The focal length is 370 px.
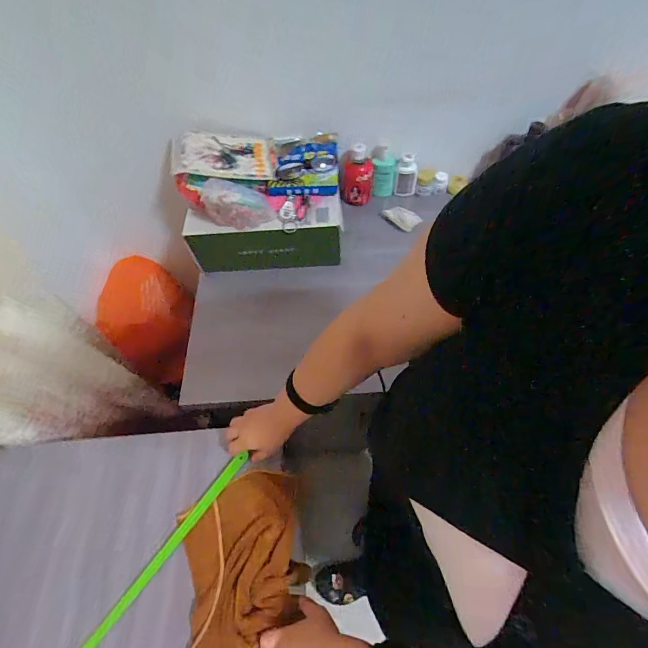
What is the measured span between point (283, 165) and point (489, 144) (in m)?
0.485

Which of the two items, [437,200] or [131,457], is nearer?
[131,457]

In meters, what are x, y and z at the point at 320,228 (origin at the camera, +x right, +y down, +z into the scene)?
(-0.007, -0.191, 0.749)

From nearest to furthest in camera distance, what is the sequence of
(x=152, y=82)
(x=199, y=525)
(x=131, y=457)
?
1. (x=199, y=525)
2. (x=131, y=457)
3. (x=152, y=82)

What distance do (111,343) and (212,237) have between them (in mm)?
398

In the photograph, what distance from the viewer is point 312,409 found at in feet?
1.687

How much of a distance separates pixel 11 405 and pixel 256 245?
51.9 cm

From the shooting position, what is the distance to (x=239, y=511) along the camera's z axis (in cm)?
58.2

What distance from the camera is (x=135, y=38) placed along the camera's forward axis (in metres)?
0.635

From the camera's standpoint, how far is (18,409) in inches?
25.82

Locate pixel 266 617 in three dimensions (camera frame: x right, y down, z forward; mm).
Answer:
(-78, 402, 513)

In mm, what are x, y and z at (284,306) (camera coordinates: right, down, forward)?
(-88, -39, 828)

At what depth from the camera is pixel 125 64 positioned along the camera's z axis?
692 millimetres

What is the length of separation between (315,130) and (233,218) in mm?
269

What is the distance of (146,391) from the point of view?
834 millimetres

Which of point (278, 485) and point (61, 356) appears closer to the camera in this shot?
point (278, 485)

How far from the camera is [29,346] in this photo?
0.618 meters

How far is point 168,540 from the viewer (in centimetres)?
58.2

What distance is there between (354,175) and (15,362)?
748mm

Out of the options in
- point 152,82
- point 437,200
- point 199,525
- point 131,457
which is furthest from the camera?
point 437,200

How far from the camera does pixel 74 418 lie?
2.591 feet

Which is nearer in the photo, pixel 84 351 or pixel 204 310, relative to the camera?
pixel 84 351

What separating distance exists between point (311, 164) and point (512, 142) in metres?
0.471
